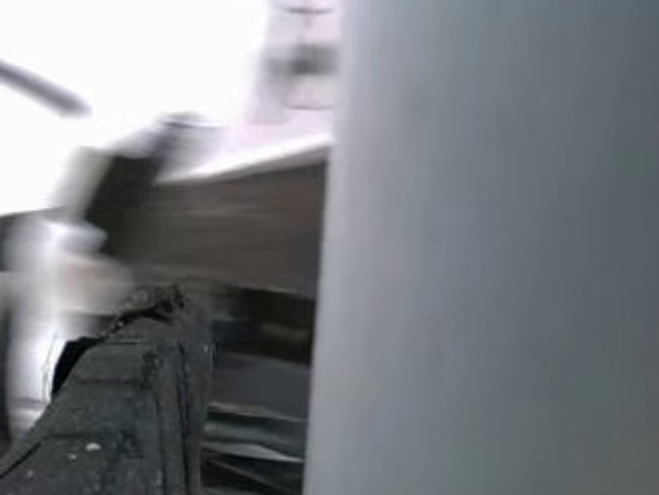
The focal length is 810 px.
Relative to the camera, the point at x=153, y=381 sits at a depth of 3.2 in.
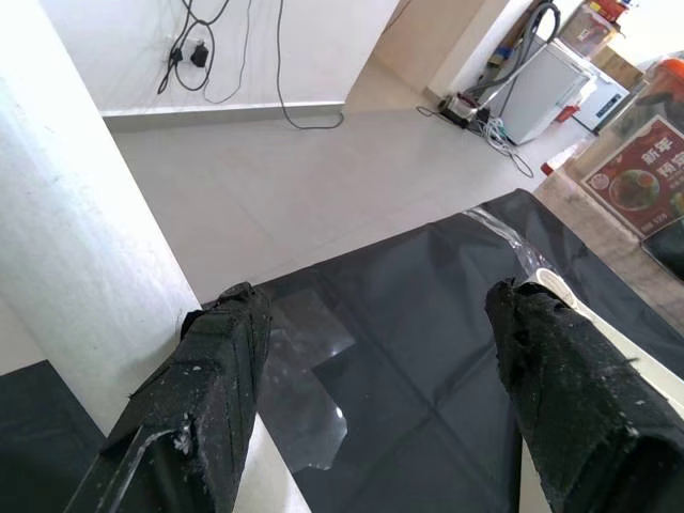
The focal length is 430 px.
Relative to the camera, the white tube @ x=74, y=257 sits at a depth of 2.9 in.
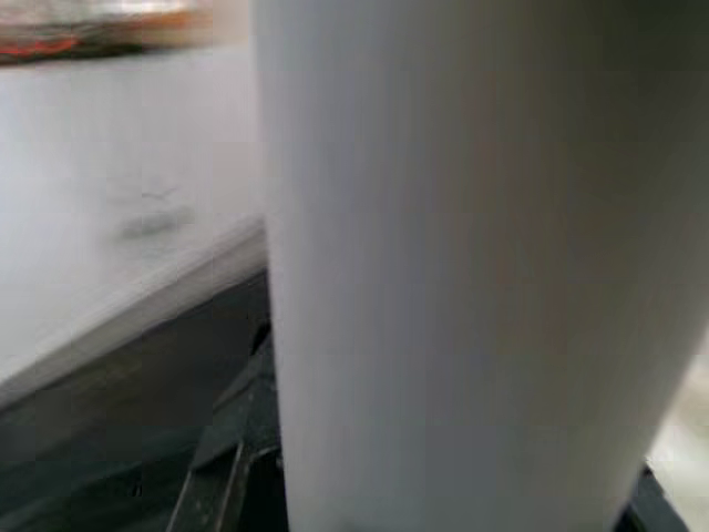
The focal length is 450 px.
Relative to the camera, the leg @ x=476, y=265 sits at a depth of 1.7 in.
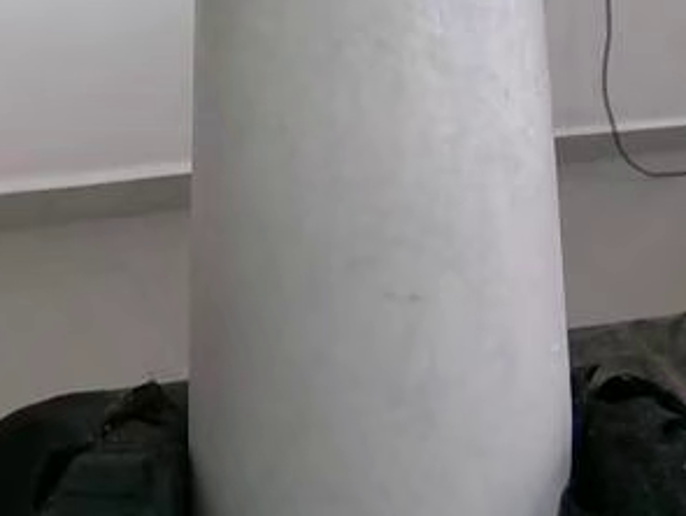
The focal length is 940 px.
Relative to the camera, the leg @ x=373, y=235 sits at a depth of 3.0 in.
